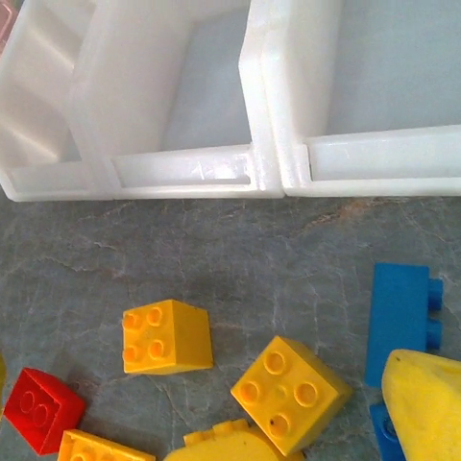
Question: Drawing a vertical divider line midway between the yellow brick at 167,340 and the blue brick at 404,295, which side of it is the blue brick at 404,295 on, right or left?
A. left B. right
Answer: B. right

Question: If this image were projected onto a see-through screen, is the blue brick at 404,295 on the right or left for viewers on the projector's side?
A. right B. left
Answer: A. right

